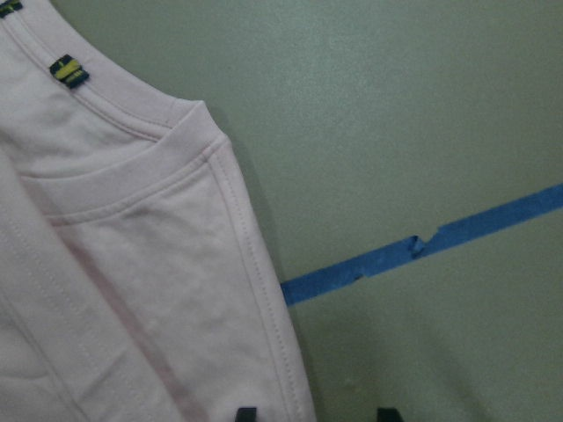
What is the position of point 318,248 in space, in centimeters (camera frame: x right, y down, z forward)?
(1.5, 1.6, 17.1)

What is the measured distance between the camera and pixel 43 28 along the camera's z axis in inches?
7.76

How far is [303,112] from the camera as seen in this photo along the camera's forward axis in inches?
7.35

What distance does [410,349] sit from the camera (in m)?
0.161

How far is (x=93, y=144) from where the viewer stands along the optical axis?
18.2 cm

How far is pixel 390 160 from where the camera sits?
0.180m

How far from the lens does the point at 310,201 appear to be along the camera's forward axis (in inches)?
6.94

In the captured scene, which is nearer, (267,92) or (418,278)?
(418,278)

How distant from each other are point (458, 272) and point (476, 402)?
50 millimetres

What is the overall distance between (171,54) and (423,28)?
12.1 centimetres

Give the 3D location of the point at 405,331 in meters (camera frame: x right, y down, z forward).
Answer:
(0.049, 0.049, 0.163)

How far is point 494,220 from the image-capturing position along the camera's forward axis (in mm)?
174

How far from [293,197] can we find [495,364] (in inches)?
4.12

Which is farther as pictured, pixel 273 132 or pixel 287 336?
pixel 273 132

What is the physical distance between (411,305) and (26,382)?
155mm

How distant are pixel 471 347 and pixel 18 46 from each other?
0.804 feet

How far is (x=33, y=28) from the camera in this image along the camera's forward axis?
7.76 inches

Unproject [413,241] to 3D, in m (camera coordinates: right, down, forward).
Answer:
(0.055, 0.013, 0.172)

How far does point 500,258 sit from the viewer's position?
6.67 inches

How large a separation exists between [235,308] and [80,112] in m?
0.113

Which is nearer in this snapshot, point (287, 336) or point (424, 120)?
point (287, 336)
